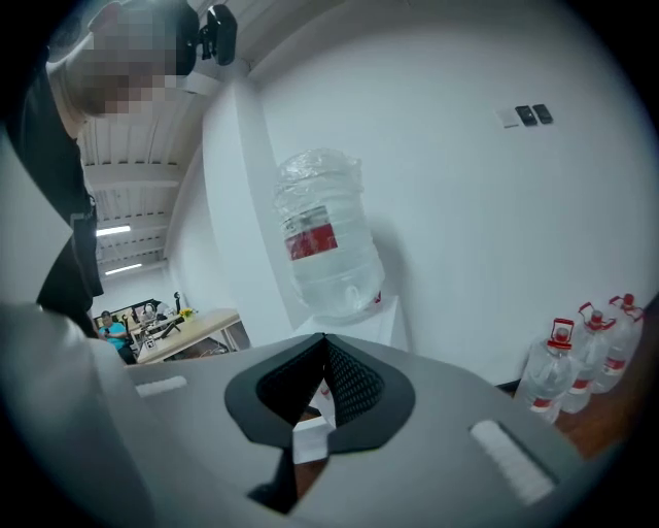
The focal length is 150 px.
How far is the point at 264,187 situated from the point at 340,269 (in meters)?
0.69

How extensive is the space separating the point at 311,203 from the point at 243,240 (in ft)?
2.01

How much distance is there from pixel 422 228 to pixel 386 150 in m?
0.38

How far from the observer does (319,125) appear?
69.3 centimetres

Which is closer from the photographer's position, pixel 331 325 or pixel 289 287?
pixel 331 325

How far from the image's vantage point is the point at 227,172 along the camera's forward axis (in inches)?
30.33

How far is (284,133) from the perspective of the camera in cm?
79.8

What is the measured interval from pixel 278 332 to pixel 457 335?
0.91 m

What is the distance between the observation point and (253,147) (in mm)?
739

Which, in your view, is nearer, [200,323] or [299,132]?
[299,132]

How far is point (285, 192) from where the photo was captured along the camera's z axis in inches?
14.61

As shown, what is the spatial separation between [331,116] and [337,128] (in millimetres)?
99

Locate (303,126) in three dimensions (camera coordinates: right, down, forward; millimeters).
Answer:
(-157, -785, 736)

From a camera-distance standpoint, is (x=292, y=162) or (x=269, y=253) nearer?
(x=292, y=162)

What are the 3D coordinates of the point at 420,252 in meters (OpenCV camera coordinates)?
(0.380, -0.037, 0.601)

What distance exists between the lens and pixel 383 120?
55.5cm

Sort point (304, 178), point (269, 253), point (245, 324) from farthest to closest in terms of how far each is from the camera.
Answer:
point (245, 324) > point (269, 253) > point (304, 178)

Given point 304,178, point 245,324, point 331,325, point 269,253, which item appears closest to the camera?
point 304,178

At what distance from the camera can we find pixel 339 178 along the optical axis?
35.9 cm

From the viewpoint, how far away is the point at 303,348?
85 mm

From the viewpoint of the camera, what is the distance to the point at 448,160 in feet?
1.56

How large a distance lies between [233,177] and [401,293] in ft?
3.55

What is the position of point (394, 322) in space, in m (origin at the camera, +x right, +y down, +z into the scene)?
(0.177, 0.169, 0.393)
